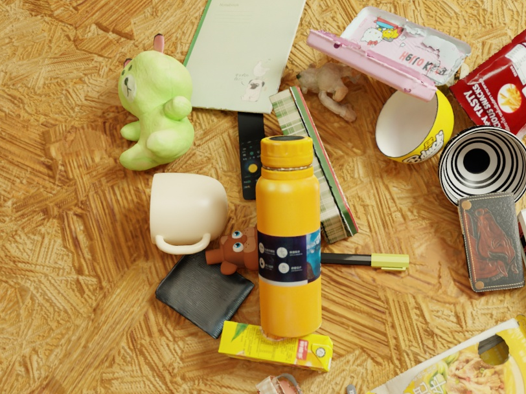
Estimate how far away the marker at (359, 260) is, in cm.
80.1
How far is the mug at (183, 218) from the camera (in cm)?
80.8
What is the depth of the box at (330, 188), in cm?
81.7
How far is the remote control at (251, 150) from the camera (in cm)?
88.9
